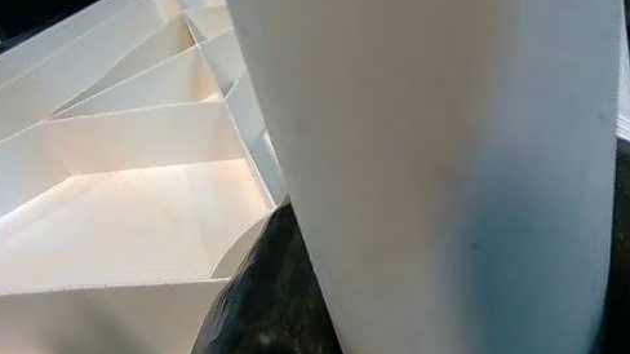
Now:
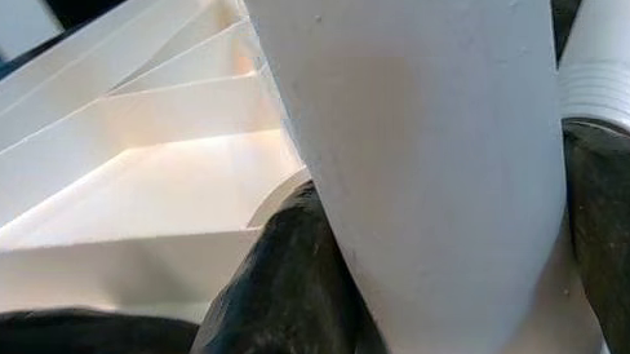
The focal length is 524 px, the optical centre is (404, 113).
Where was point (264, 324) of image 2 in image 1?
on the gripper
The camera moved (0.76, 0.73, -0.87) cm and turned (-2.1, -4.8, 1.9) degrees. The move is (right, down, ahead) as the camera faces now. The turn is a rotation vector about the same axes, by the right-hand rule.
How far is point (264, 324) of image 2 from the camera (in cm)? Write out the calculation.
In image 1: it moves with the camera, so can't triangulate
Depth: about 5.9 cm
